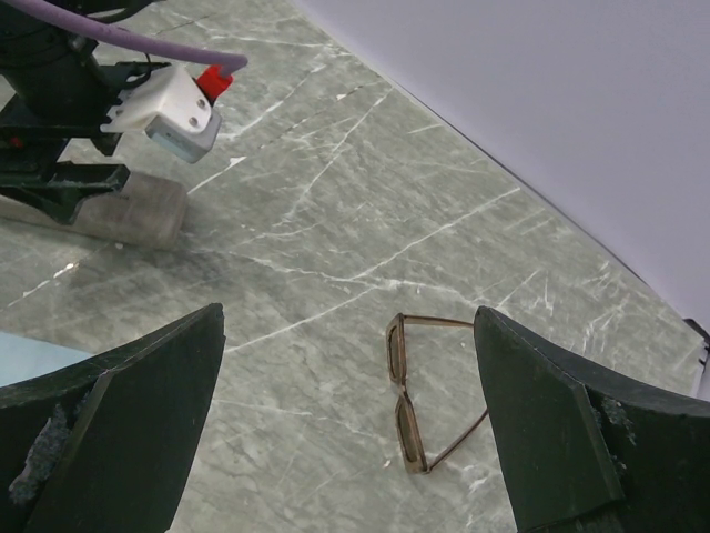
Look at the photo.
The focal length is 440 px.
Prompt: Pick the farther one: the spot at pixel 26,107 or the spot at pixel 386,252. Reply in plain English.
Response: The farther one is the spot at pixel 386,252.

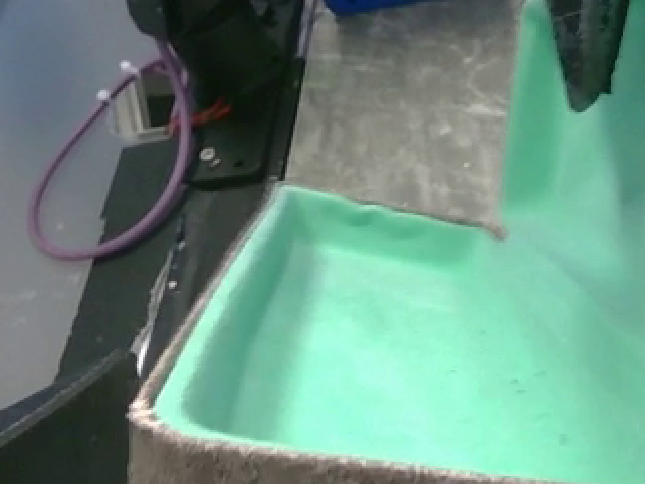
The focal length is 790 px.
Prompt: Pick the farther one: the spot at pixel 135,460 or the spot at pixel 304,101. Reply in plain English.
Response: The farther one is the spot at pixel 304,101.

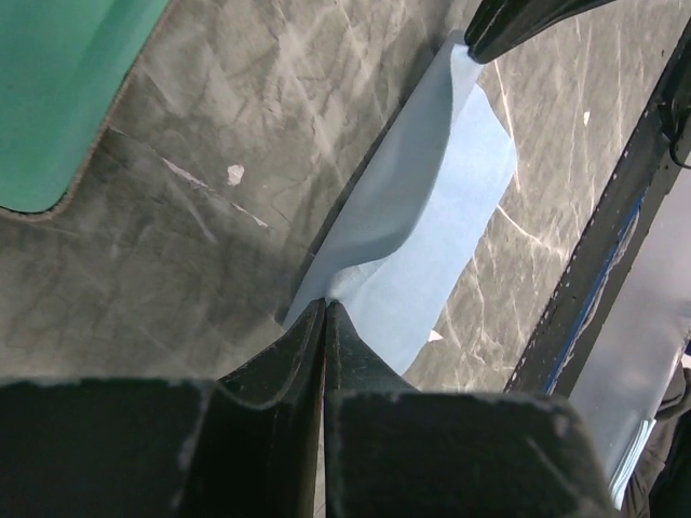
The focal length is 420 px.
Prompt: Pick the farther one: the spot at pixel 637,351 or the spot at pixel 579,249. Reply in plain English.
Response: The farther one is the spot at pixel 637,351.

